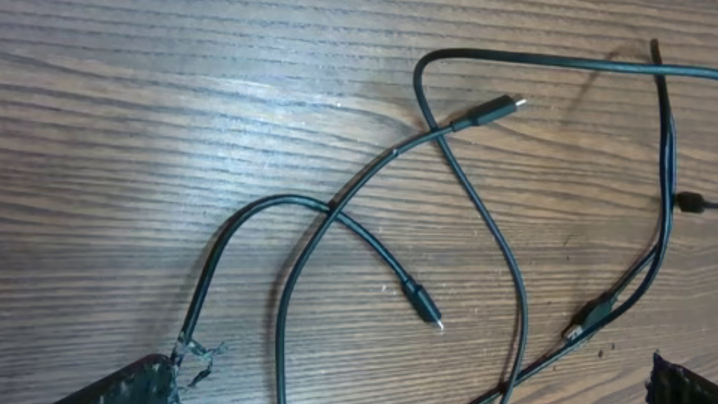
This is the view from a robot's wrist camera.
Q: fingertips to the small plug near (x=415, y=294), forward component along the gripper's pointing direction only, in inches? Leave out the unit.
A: 5.6
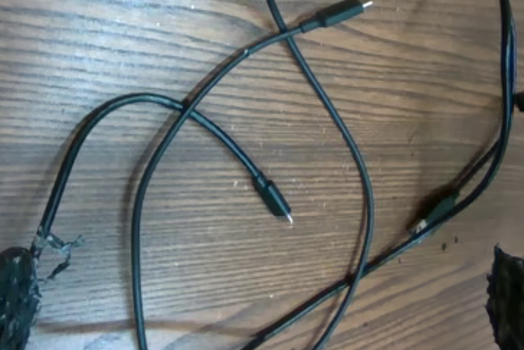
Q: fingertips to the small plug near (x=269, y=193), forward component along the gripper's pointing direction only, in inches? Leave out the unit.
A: 5.5
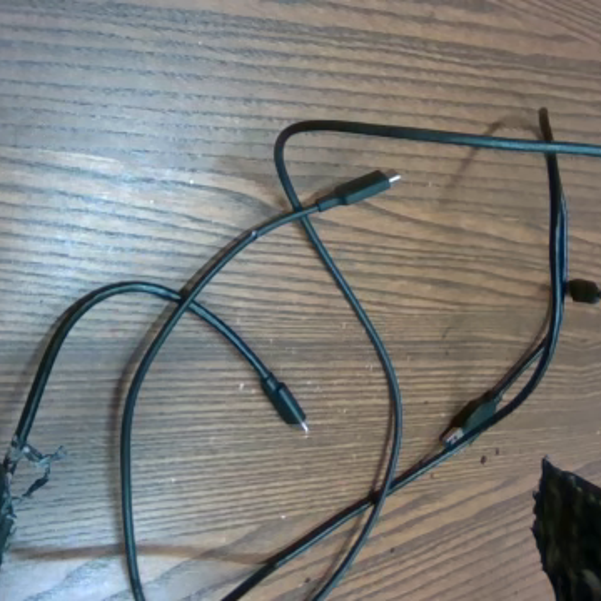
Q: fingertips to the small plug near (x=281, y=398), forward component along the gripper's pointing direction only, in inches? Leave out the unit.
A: 5.5
